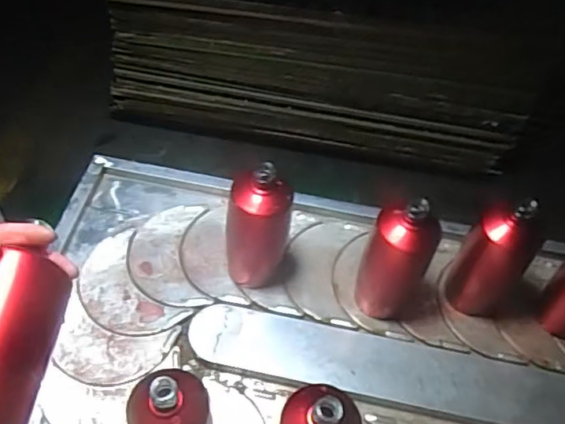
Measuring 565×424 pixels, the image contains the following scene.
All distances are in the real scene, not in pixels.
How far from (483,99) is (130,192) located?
1159 mm

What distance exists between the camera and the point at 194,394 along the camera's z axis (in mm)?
568

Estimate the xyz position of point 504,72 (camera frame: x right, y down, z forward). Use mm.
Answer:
(609, -383, 1667)

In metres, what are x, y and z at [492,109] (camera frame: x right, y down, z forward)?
(0.596, -0.291, 1.719)

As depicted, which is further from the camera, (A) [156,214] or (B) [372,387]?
(A) [156,214]

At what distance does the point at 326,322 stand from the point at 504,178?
1242 mm

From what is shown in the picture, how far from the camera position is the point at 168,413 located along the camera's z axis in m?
0.543

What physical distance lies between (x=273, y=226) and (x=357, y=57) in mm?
1006

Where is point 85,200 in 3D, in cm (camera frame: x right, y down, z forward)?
(-30.6, -1.7, 90.9)

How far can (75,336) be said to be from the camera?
0.774 metres

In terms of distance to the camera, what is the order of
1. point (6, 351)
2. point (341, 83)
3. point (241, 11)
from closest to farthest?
1. point (6, 351)
2. point (241, 11)
3. point (341, 83)

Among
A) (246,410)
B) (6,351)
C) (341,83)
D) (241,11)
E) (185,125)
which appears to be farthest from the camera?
(185,125)

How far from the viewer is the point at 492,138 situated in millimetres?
1745

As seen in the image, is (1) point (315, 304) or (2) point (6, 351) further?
(1) point (315, 304)

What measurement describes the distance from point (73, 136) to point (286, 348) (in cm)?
138.4

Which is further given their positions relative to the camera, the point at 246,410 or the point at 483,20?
the point at 483,20

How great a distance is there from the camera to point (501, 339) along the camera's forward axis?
0.834 metres

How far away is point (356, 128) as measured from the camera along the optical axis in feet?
5.919

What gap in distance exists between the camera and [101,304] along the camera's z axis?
807 millimetres

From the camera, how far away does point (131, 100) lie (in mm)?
1806

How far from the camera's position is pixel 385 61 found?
167.5cm

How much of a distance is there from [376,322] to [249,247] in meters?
0.205

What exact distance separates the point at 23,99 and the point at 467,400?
5.181 ft
